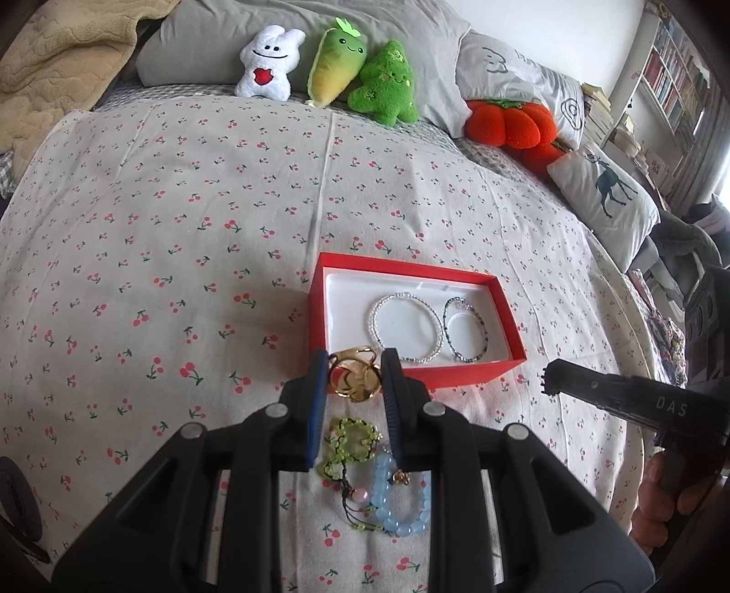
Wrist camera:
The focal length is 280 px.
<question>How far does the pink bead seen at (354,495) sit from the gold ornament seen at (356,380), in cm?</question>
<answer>11.1 cm</answer>
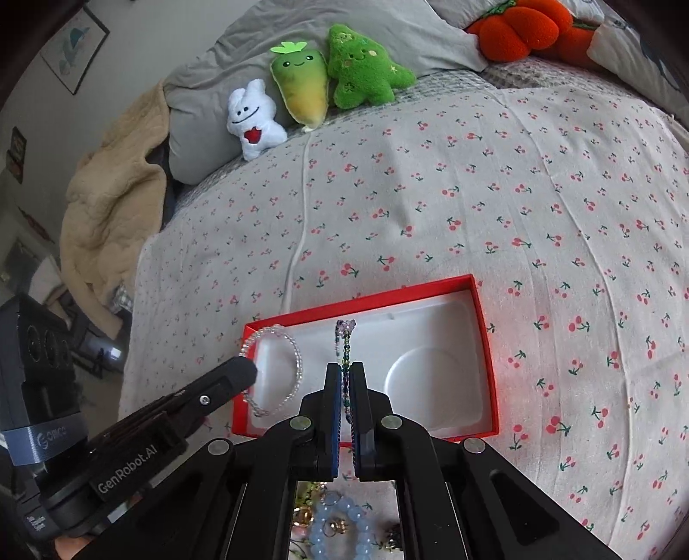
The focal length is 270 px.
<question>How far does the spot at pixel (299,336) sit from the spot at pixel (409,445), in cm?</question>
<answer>14.8 cm</answer>
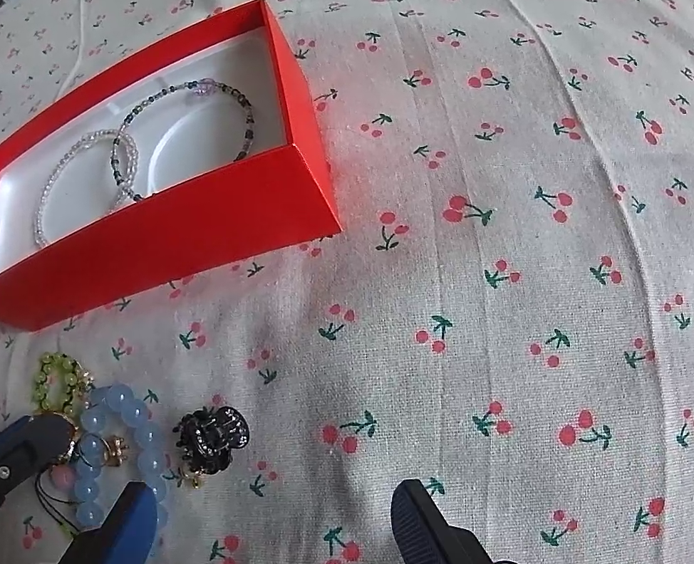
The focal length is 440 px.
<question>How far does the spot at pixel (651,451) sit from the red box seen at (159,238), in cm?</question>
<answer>18.8 cm</answer>
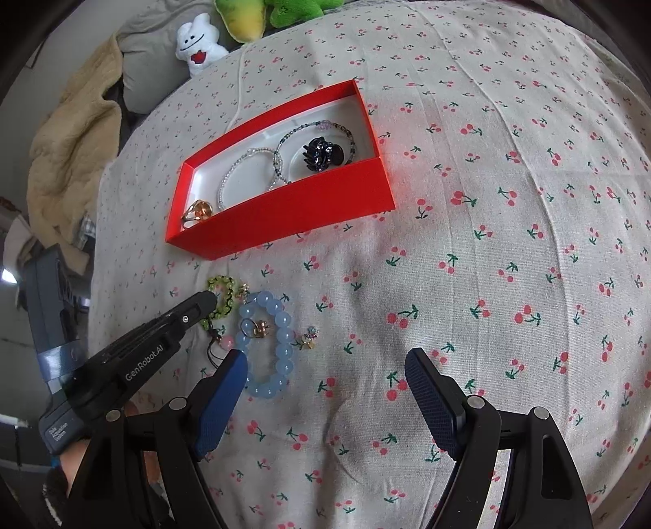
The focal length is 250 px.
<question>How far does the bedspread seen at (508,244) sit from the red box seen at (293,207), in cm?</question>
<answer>14.1 cm</answer>
